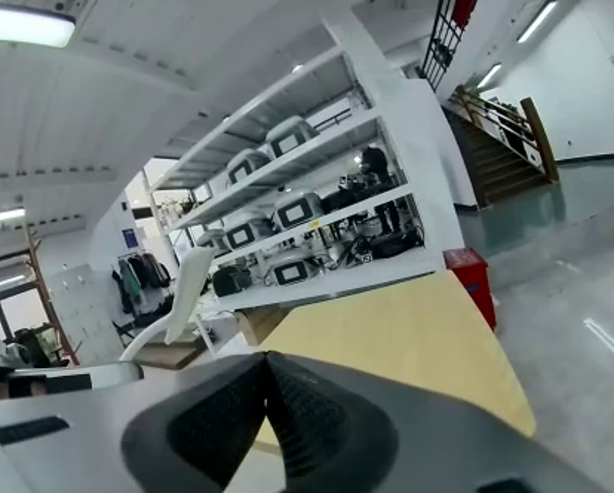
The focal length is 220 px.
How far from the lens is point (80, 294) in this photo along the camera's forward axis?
105.41 inches

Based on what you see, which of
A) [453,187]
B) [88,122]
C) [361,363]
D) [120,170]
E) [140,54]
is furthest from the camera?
[453,187]

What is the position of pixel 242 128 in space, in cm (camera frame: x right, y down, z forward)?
(-43.4, -83.4, 141.7)

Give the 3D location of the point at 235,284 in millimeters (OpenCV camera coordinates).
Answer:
(-626, 338, 1885)

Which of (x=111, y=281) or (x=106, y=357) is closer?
(x=106, y=357)

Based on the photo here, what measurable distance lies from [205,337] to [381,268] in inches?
63.44

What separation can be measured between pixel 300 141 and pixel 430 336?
46.94 inches

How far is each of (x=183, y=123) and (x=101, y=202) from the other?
2494mm

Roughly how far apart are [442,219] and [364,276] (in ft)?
2.143

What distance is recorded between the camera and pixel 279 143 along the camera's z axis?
4.239 feet

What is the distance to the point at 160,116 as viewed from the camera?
6.519 feet

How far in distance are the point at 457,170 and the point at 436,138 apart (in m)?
0.536

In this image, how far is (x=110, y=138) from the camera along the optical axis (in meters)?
1.854

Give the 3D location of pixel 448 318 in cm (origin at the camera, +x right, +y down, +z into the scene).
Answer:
(30.4, 15.1, 43.9)

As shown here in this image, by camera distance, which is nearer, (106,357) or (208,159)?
(208,159)

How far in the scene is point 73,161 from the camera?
5.701 feet

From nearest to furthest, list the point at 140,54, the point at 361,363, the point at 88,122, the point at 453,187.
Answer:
the point at 361,363 < the point at 140,54 < the point at 88,122 < the point at 453,187

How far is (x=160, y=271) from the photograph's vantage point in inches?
166.68

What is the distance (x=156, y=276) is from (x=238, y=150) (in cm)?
382.3

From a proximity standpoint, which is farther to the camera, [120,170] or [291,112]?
[120,170]

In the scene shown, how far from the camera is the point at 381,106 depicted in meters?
0.981

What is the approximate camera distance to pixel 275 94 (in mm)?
1144

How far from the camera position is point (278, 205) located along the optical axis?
146.2cm
